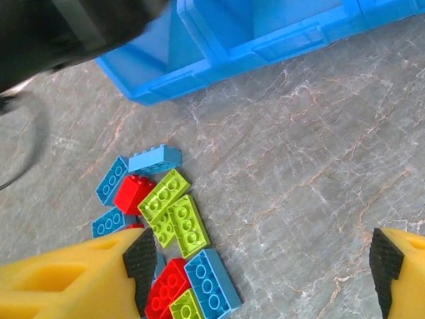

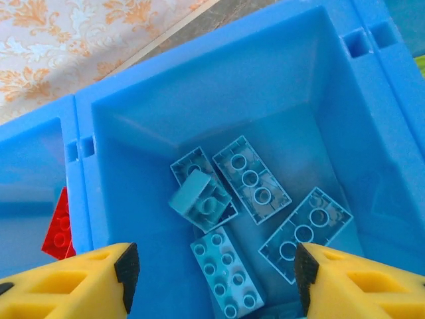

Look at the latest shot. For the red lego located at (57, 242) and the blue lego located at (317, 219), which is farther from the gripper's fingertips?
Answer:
the red lego
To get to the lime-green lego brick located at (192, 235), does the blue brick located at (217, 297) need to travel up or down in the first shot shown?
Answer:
up
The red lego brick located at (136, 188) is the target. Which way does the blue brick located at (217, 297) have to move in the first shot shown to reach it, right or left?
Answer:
left
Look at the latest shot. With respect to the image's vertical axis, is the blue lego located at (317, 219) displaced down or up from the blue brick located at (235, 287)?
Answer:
up
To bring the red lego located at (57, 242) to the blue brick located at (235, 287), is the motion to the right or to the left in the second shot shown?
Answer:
right
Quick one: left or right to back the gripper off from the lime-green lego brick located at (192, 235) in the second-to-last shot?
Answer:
right
